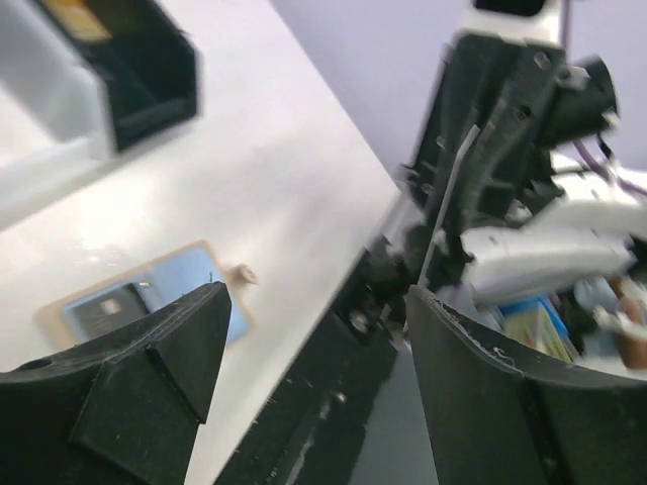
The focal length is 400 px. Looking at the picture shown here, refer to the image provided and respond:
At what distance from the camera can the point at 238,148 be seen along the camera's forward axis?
1.595 ft

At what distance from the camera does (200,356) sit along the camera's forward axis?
117mm

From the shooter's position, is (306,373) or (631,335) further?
(631,335)

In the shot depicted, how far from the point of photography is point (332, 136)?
0.658 metres

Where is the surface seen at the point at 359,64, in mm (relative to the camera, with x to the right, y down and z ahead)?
(56, -326, 705)

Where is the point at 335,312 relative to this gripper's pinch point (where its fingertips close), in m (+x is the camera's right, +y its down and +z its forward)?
(0.014, 0.067, 0.349)

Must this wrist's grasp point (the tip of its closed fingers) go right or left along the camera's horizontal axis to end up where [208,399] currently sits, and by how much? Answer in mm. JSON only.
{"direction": "left", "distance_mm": 33}

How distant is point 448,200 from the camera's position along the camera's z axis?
0.183m

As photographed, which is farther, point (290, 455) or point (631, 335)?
point (631, 335)

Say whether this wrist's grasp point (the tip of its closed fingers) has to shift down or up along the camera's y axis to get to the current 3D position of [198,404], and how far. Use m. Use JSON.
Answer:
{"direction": "down", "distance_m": 0.030}

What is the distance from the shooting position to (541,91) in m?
0.203

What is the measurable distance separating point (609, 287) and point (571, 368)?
157.9 centimetres

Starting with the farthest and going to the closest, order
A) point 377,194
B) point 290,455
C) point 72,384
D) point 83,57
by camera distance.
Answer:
point 377,194
point 290,455
point 83,57
point 72,384

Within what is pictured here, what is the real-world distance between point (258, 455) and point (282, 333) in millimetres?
120

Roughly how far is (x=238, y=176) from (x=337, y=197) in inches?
7.05

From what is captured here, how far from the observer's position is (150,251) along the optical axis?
0.354 metres

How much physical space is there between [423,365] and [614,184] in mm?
374

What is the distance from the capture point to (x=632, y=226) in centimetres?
40.7

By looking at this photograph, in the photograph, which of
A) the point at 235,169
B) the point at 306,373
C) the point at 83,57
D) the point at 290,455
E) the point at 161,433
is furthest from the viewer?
the point at 235,169

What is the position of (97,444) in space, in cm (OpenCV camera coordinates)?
(-3.9, 3.4, 6.7)

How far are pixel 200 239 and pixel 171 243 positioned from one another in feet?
0.104

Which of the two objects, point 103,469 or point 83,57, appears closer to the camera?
point 103,469

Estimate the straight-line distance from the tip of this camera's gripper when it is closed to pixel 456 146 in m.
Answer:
0.107

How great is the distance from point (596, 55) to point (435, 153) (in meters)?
0.506

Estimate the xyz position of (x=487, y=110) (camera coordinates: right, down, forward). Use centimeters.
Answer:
(8.5, -7.2, 20.9)

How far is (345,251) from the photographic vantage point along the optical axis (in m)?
0.565

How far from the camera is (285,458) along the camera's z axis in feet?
1.222
